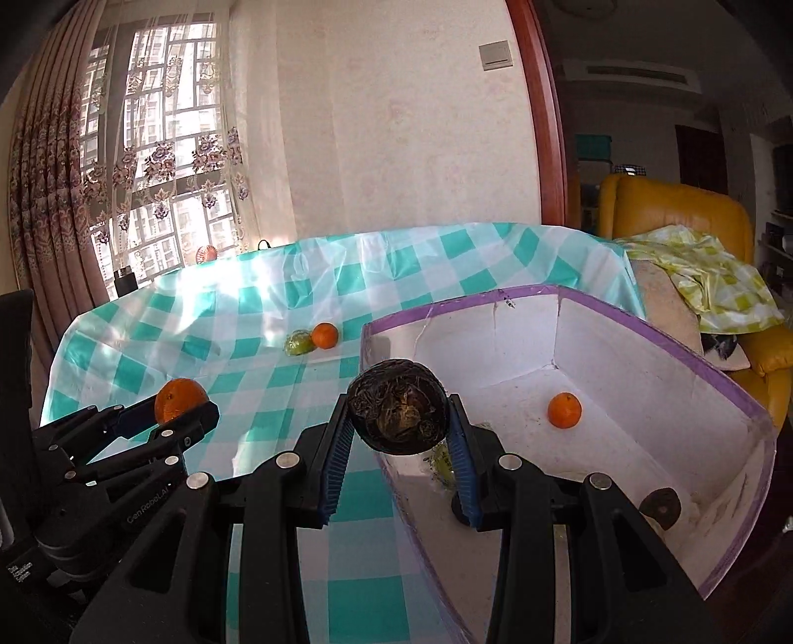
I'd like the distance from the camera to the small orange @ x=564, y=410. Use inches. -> 10.5 inches.
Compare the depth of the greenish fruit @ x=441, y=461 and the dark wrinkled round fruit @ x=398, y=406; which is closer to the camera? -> The dark wrinkled round fruit.
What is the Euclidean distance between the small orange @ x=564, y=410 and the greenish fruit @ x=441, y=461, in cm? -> 13.8 centimeters.
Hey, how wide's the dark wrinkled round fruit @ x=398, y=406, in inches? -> 1.4 inches.
